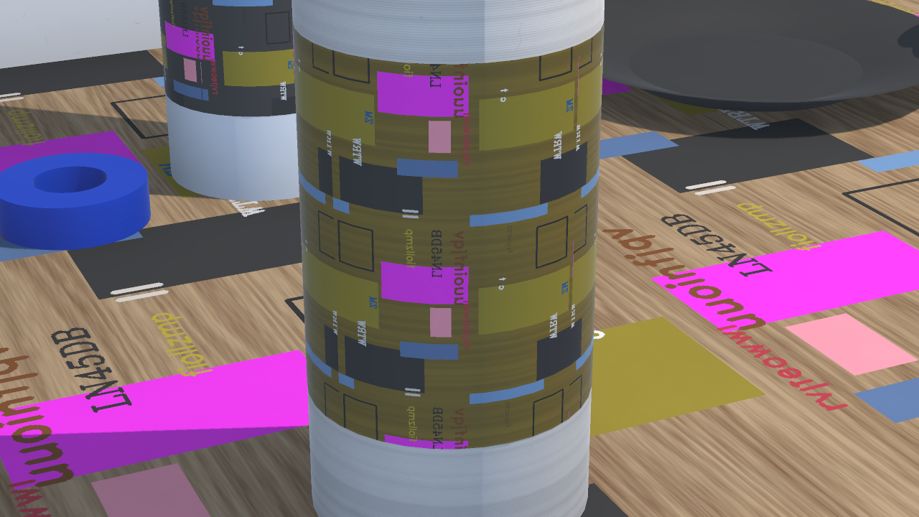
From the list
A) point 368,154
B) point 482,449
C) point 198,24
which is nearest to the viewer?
point 368,154

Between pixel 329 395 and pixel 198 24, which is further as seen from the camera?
pixel 198 24

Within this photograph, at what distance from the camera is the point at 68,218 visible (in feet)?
2.375

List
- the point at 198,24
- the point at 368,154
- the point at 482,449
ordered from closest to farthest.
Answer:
1. the point at 368,154
2. the point at 482,449
3. the point at 198,24

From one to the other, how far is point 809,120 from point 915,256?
171mm

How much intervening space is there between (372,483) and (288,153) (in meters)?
0.291

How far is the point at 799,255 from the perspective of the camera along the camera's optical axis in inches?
28.48

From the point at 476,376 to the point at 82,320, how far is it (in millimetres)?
233

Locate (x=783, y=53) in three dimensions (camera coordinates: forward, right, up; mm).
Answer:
(971, 181, 115)

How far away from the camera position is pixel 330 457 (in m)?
0.520

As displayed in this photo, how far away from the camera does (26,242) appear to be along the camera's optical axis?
0.731 meters

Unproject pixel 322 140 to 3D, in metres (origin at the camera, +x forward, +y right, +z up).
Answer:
(0.478, -0.038, 0.033)

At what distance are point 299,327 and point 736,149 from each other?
10.87 inches

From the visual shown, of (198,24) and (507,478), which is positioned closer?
(507,478)

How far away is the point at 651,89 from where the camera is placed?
862 millimetres

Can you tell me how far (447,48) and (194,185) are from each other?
1.177 feet

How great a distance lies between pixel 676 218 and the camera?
76.1 centimetres

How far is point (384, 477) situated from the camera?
1.663ft

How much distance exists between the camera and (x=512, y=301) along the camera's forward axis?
0.483m

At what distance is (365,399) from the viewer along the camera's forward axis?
49.9cm

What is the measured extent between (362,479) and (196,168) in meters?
0.306

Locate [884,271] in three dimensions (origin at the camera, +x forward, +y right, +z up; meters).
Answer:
(0.709, 0.174, -0.005)
